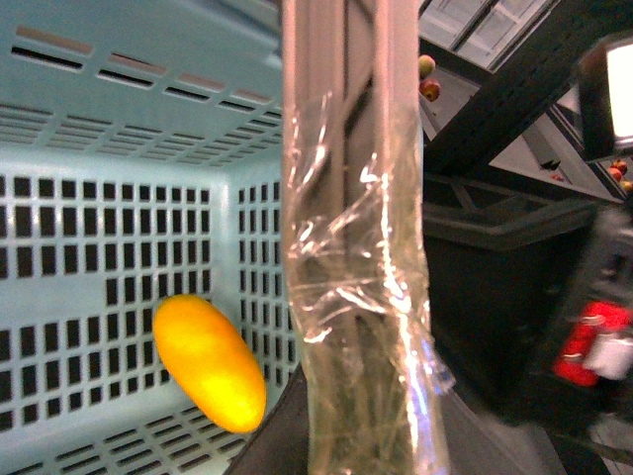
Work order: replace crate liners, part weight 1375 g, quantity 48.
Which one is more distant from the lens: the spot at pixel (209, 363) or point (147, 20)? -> The spot at pixel (209, 363) is further away.
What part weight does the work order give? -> 1375 g
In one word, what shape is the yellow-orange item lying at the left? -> Oval
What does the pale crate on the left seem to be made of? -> It seems to be made of plastic.
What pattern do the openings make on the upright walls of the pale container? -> Rows of small slots
